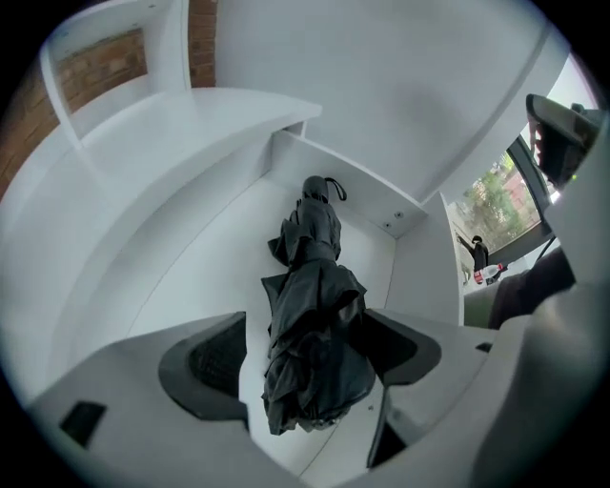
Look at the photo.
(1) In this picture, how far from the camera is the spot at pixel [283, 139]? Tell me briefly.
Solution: 8.3 in, roughly.
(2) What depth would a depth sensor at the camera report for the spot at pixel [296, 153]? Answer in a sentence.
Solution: It's roughly 8.7 in from the lens.
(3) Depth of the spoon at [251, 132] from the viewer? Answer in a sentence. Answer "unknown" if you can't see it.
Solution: unknown
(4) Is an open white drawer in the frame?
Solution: yes
